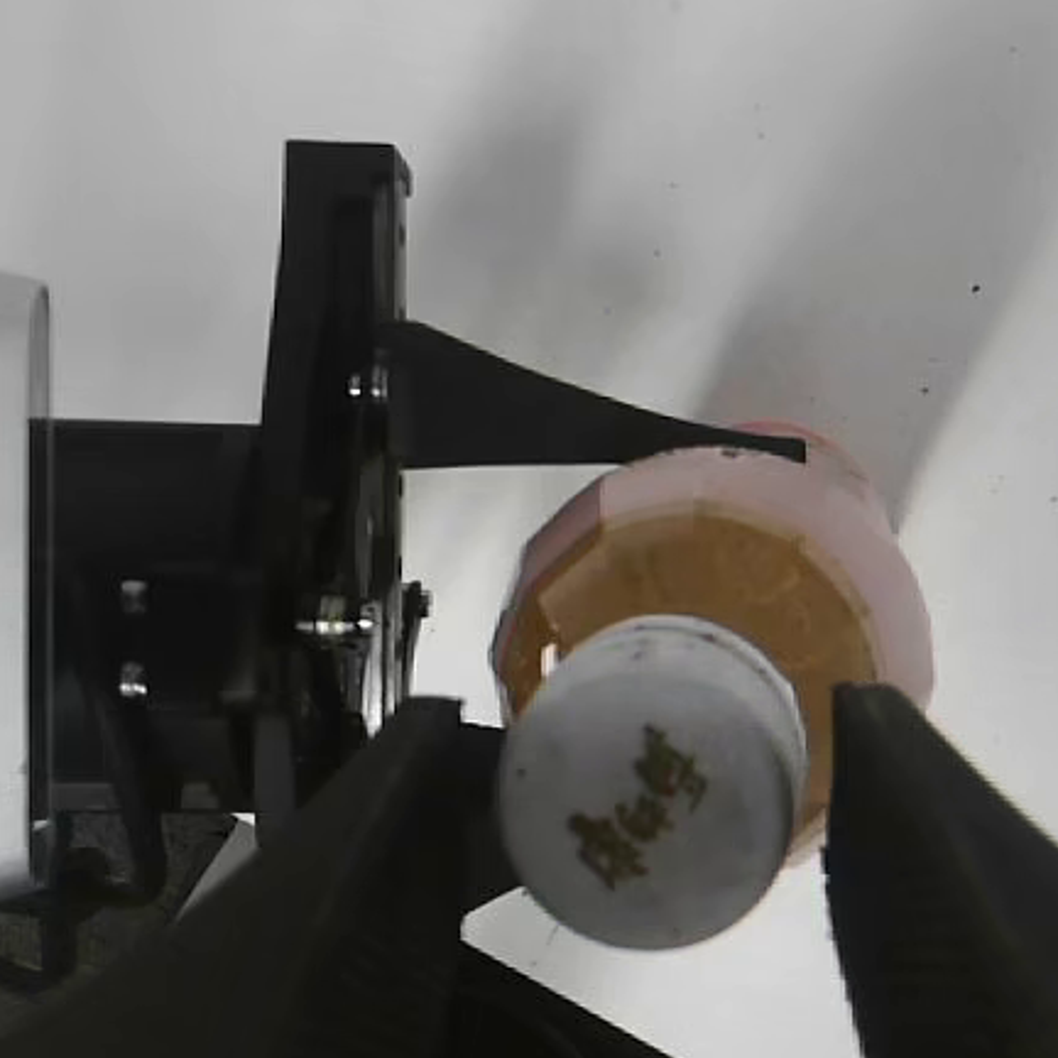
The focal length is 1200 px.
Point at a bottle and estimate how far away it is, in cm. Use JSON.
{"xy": [635, 701], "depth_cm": 11.5}
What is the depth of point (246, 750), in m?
0.192
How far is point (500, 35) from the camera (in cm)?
32.3
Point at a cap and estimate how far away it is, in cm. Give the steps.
Position in the image: (650, 782)
Endpoints: (610, 943), (691, 618)
Size in pixels = sqrt((691 - 610)^2 + (943 - 618)^2) = 335 px
Real size ≈ 3.3 cm
Depth = focal length * real size / size in pixels = 1200 * 3.3 / 335 = 11.8 cm
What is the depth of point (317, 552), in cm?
19.7
